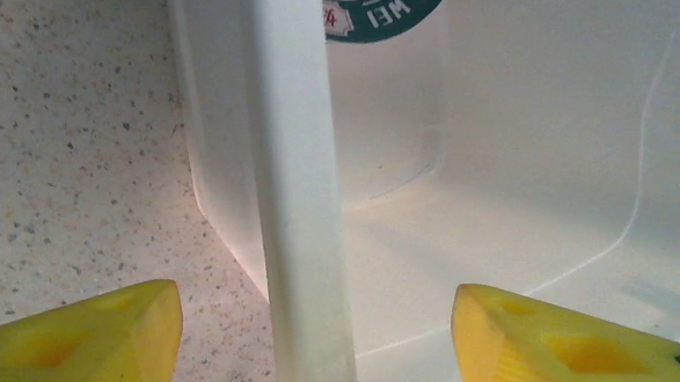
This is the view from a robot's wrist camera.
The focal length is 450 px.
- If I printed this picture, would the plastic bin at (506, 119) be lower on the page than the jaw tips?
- No.
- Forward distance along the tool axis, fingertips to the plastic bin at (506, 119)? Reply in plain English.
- It's 0.200 meters.
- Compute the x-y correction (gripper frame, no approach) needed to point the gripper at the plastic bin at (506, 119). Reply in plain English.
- In gripper coordinates, pointing the fingers straight at the plastic bin at (506, 119) calls for a shift of 0.122 meters to the right and 0.046 meters down.
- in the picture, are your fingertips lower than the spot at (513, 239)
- Yes.
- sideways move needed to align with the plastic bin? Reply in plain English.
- Roughly 0.122 meters to the right for the plastic bin.
